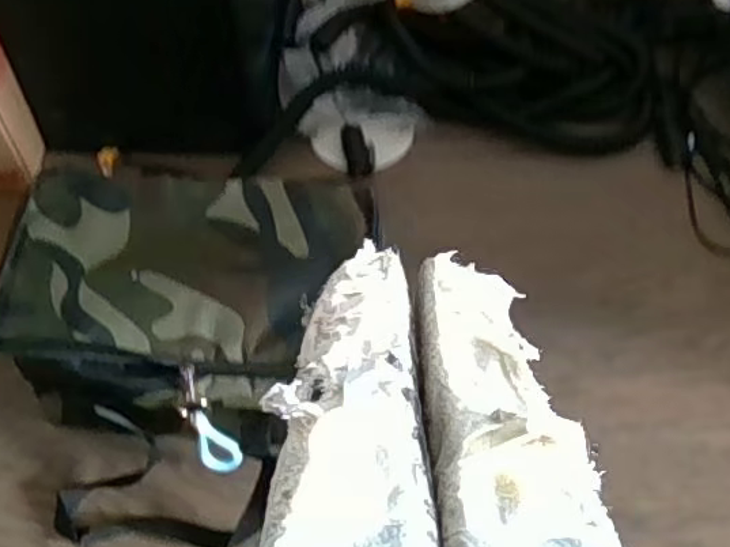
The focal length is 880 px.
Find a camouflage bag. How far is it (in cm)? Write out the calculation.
Position in the image: (170, 267)
Edge pixels: (157, 536), (183, 174)
Size in pixels = sqrt((183 - 157)**2 + (536 - 174)**2) = 363 px
Actual size ~ 32.6 cm
Depth = focal length * actual size / size in pixels = 880 * 32.6 / 363 = 79.0 cm
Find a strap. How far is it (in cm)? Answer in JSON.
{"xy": [163, 528], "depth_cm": 78.6}
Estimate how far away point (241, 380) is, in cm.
69.6
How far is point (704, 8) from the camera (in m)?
1.05
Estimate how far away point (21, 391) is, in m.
0.88
